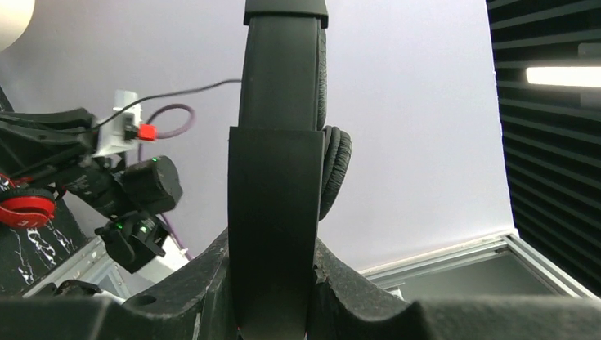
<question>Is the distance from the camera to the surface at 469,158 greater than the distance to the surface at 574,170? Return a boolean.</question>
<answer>false</answer>
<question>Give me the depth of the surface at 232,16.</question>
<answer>69.4 cm</answer>
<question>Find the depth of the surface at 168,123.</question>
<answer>74.7 cm</answer>
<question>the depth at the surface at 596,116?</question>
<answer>222.5 cm</answer>
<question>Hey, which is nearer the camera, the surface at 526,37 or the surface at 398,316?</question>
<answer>the surface at 398,316</answer>
